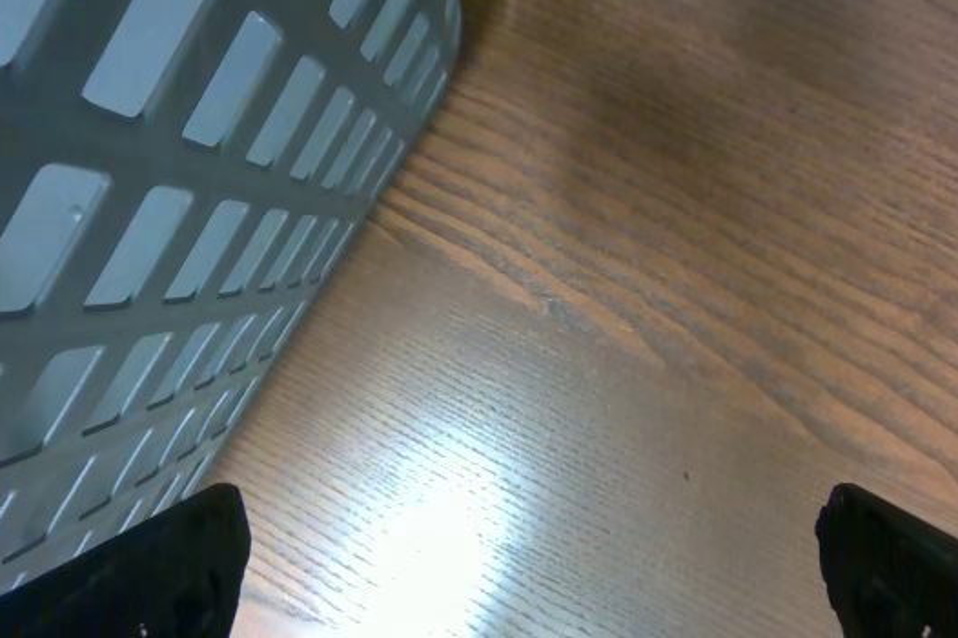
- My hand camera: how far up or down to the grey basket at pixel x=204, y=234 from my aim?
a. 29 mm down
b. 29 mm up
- b.
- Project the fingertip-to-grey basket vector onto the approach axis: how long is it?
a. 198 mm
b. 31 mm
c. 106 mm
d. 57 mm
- d.
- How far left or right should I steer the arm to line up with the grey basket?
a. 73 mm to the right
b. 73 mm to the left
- b.
